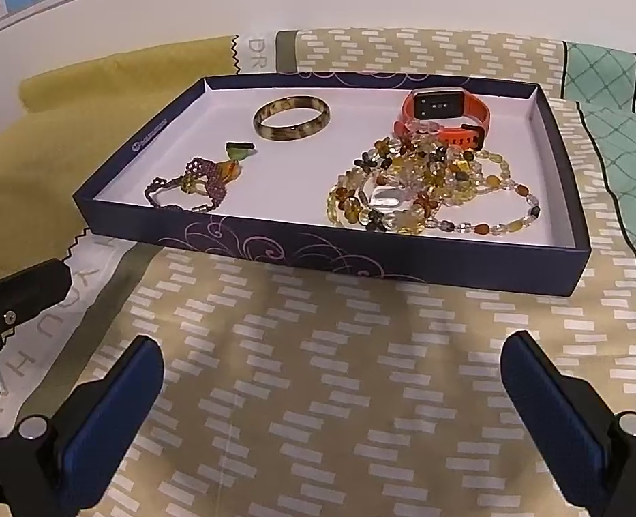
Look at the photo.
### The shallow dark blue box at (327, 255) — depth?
Depth: 20.2 cm.

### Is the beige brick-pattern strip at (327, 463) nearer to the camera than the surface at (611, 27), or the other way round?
That would be the beige brick-pattern strip at (327, 463).

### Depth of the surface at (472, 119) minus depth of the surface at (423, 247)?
About 11.5 cm further away.

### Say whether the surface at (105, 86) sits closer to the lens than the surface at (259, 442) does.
no

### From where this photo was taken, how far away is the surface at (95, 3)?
Depth: 42.0 cm.

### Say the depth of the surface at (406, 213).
Around 22.0 cm.

